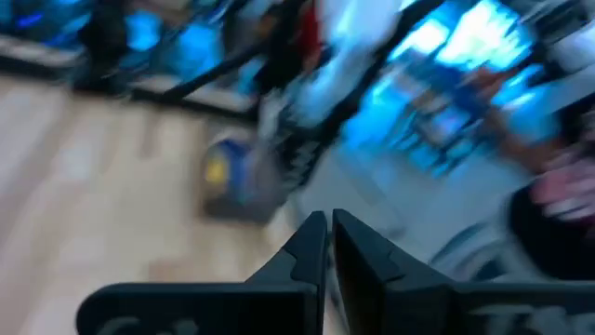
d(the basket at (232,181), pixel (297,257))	396 millimeters.
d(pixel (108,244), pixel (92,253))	20 millimeters.
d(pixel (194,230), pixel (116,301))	420 millimeters.
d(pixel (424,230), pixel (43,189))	2216 millimeters.
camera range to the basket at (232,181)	452 millimeters.
